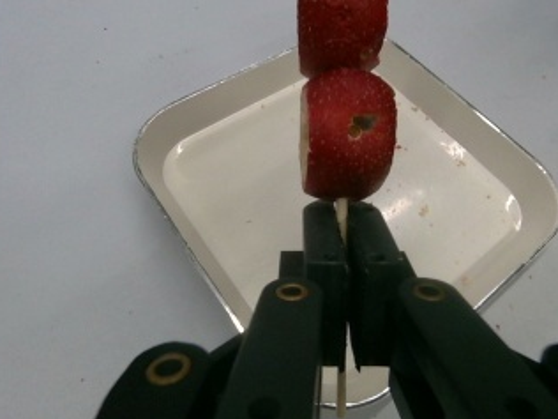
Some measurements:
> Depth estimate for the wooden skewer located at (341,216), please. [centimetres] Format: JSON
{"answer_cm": 9.3}
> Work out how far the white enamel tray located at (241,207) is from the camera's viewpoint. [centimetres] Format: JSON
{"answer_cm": 17.3}
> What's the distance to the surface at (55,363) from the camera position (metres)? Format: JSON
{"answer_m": 0.144}
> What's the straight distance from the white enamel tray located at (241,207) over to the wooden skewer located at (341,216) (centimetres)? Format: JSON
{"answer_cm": 8.6}
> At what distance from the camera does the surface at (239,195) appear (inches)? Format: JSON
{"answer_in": 6.9}
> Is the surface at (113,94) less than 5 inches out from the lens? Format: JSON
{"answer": false}
